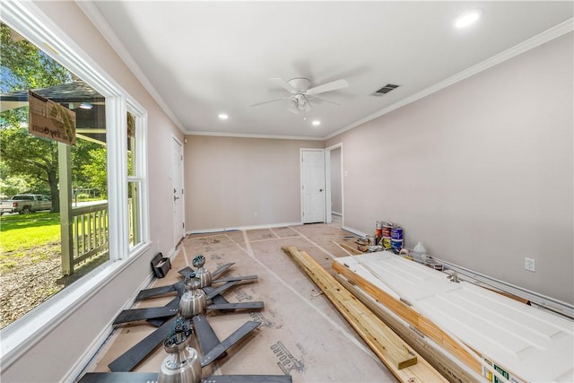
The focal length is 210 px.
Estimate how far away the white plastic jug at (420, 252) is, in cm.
316.0
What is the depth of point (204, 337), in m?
1.625
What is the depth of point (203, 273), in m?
2.354
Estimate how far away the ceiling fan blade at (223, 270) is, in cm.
276.4
